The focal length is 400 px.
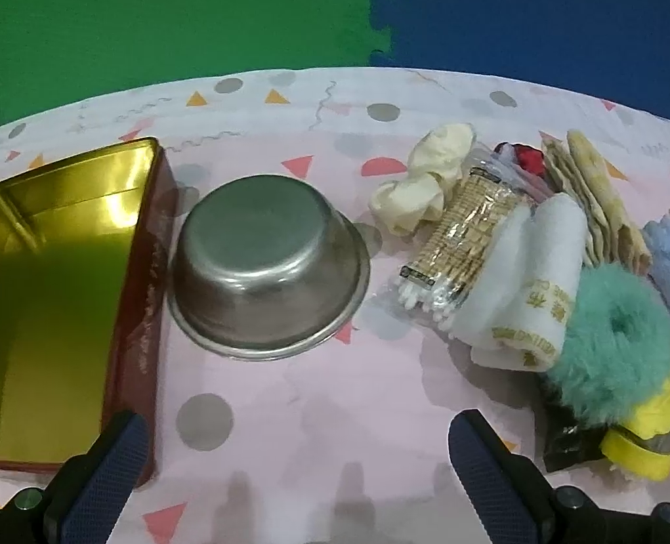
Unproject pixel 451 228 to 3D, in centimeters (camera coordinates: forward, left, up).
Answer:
(22.6, -6.7, 2.5)

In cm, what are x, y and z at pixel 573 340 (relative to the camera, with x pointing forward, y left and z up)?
(15.2, -10.5, -2.7)

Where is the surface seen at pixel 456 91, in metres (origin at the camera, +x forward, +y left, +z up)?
(0.379, -0.129, 0.188)

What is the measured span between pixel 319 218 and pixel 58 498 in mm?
185

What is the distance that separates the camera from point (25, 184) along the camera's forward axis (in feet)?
0.859

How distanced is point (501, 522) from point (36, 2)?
0.598 m

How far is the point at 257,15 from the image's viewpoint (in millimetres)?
368

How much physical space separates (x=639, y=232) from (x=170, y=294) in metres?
0.292

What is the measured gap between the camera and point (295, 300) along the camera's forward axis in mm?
209

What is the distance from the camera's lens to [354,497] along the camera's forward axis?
6.64 inches

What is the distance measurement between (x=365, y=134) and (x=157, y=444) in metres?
0.283

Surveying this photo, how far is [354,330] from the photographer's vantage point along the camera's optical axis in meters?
0.223

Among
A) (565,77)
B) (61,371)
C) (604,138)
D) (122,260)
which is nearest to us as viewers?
(61,371)

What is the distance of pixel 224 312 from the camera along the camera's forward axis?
0.208 metres

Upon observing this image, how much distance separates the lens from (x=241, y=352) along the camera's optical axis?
0.703 ft

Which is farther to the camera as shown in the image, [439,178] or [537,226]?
[439,178]

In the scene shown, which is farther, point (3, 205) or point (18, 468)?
point (3, 205)

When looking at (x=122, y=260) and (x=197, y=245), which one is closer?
(x=197, y=245)

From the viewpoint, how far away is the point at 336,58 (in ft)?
1.358

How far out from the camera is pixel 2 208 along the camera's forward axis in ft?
0.862

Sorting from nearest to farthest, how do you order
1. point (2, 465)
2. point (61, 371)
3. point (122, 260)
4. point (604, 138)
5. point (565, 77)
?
point (2, 465)
point (61, 371)
point (122, 260)
point (604, 138)
point (565, 77)

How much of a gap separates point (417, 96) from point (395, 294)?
0.237 metres

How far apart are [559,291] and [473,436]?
0.084 metres
